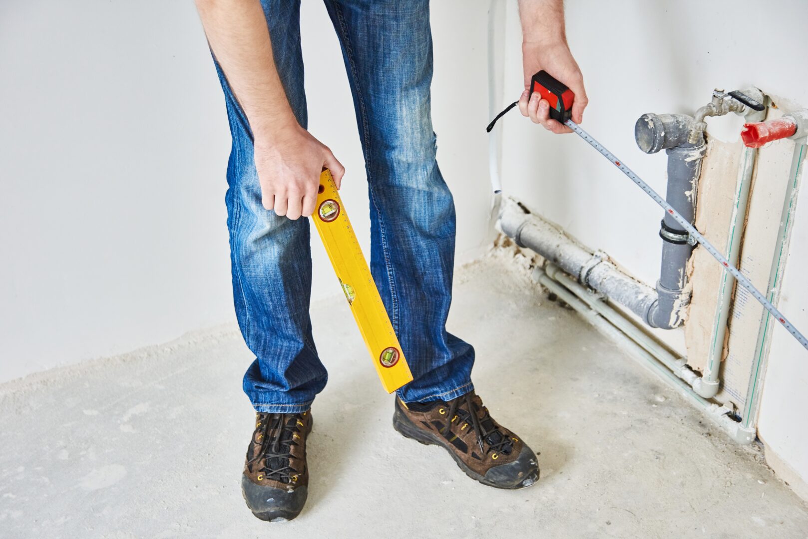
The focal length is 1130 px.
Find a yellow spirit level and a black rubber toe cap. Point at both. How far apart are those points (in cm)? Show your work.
Yellow spirit level: pixel (359, 285), depth ~ 174.0 cm
Black rubber toe cap: pixel (273, 501), depth ~ 182.2 cm
Offset across the image ~ 37.8 cm
Depth offset = 182.2 - 174.0 = 8.2 cm
Distance = sqrt(offset across the image**2 + depth offset**2) = sqrt(37.8**2 + 8.2**2) = 38.7 cm
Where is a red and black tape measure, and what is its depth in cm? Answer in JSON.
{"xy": [549, 94], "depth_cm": 166.2}
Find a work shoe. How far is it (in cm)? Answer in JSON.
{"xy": [470, 440], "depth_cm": 189.5}
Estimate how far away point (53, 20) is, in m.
1.92
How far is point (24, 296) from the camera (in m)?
2.12
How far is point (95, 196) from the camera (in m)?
2.08
